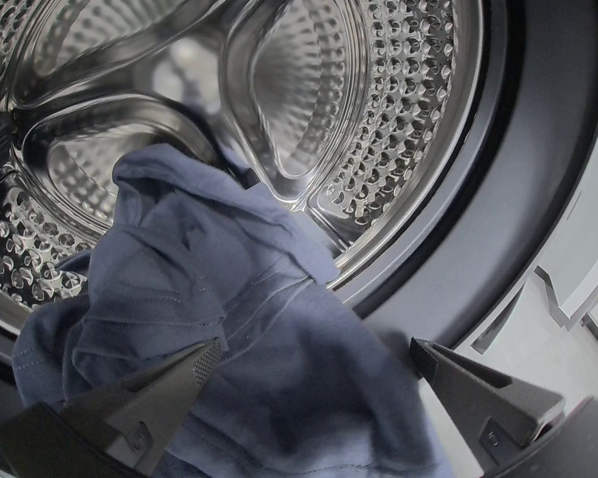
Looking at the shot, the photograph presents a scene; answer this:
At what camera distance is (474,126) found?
0.266 ft

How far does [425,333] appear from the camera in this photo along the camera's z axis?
8.8cm

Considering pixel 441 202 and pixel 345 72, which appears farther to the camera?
pixel 345 72

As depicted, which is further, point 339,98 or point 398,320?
point 339,98

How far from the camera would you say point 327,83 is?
26.6cm

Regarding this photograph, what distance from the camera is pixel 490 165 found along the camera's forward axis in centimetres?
7.9

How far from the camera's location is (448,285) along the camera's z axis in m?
0.09

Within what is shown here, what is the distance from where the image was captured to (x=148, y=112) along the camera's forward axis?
173mm

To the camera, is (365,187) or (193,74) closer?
(193,74)

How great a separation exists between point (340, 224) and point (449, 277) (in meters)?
0.20

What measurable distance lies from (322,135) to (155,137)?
238 mm

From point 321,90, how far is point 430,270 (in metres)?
0.30

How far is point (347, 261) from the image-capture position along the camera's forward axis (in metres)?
0.14

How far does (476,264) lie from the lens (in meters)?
0.08

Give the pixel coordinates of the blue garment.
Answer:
[251,312]

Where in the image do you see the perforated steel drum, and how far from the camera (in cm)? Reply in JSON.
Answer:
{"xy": [396, 88], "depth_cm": 20.5}

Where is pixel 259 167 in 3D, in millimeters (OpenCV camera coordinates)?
(-58, -103, 279)

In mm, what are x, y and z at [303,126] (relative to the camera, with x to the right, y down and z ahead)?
(6, -176, 291)
